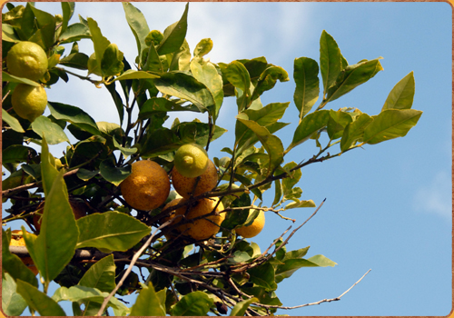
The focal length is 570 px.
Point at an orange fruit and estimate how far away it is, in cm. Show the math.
Location: (145, 185)
Edges: (134, 208), (156, 163)
Span in pixels = √((156 − 134)² + (208 − 163)²) = 50 px
Actual span ≈ 7.0 cm
Distance from the camera = focal length × actual span / span in pixels = 570 × 7.0 / 50 = 79.8 cm
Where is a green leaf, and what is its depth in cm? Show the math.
Location: (54, 233)
Edges: (48, 283), (63, 171)
Span in pixels = √((63 − 48)² + (283 − 171)²) = 113 px
Actual span ≈ 11.4 cm
Distance from the camera = focal length × actual span / span in pixels = 570 × 11.4 / 113 = 57.5 cm
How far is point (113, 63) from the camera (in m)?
0.76
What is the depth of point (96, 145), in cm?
82.4
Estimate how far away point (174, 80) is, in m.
0.76
